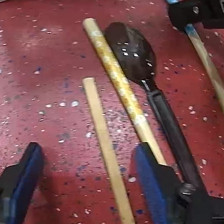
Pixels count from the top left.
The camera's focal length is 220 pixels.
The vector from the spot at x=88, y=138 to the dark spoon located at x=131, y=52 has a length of 6.5 centimetres.
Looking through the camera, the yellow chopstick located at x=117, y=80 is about 13.9 centimetres away.
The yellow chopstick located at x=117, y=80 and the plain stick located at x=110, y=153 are 4.7 centimetres apart.
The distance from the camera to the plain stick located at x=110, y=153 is 13.4 centimetres.
